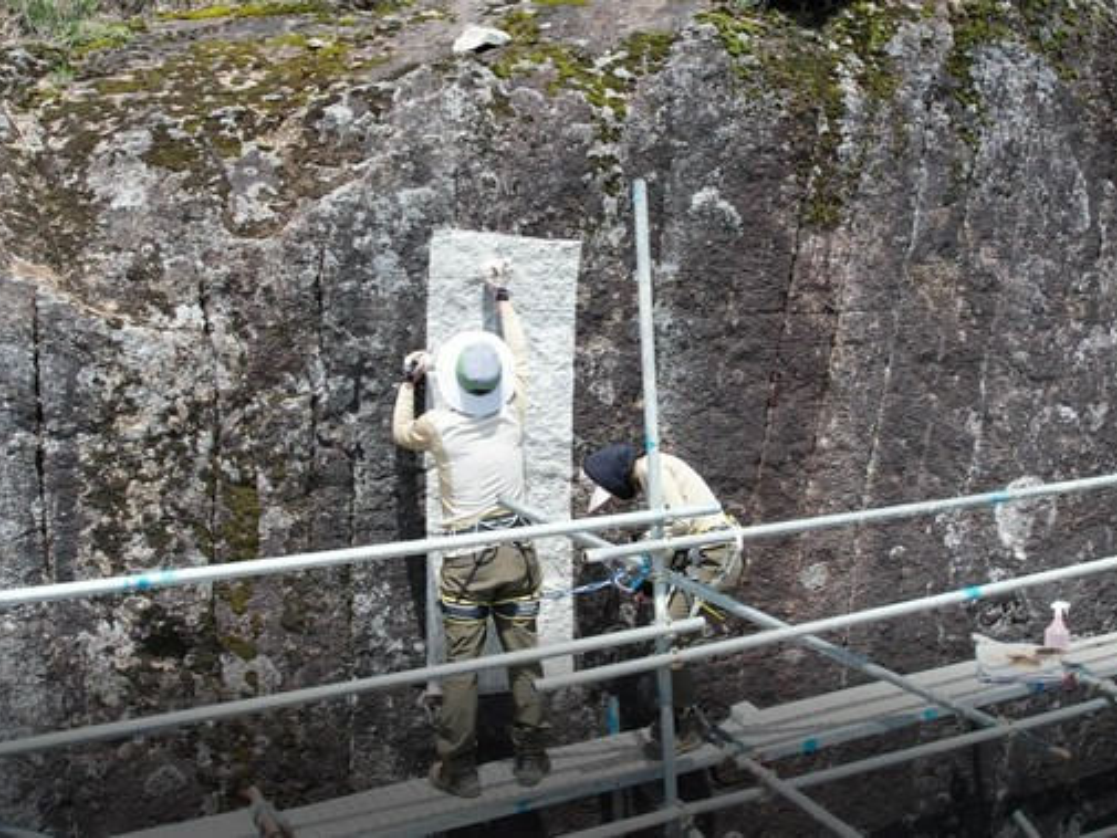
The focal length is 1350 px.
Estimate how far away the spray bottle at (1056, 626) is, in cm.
596.9
